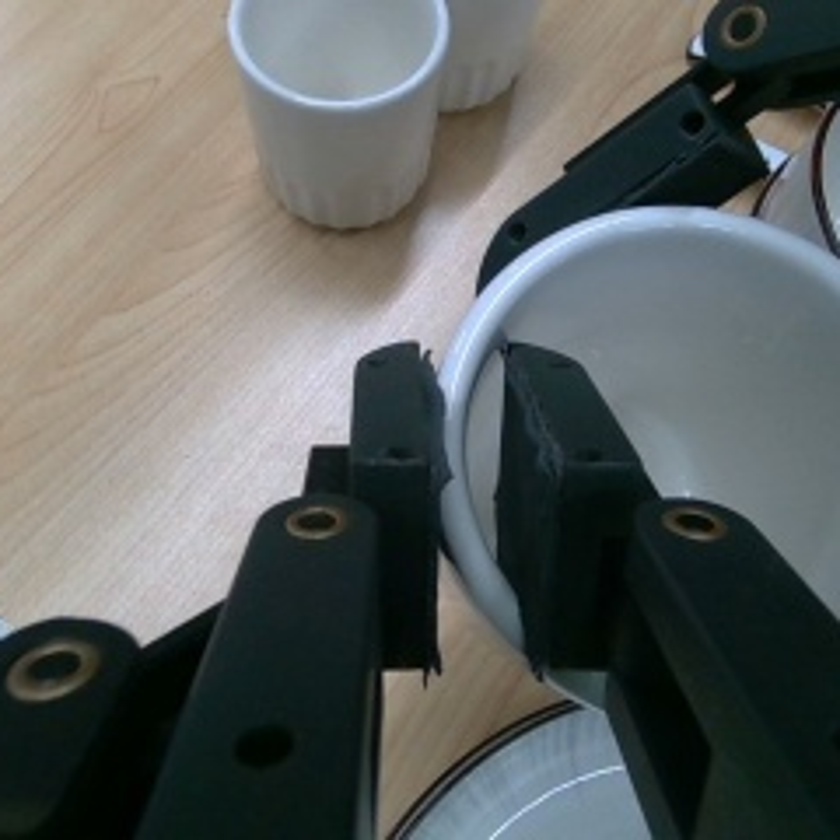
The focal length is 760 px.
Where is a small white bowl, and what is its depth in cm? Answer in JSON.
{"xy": [754, 358], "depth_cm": 10.2}
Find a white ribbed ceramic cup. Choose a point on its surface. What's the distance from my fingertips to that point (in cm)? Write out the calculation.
Where the fingertips would meet: at (479, 432), depth ≈ 11.2 cm
White ribbed ceramic cup: at (337, 57), depth ≈ 25.3 cm
Ahead = object depth - fingertip depth = 25.3 - 11.2 = 14.1 cm
Right of the fingertips ≈ -3.5 cm
Down from the fingertips ≈ -12.3 cm
Distance = sqrt(ahead^2 + right^2 + down^2) = sqrt(14.1^2 + (-3.5)^2 + (-12.3)^2) = 19.0 cm
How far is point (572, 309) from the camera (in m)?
0.104
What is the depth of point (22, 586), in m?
0.226
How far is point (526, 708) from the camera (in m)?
0.224
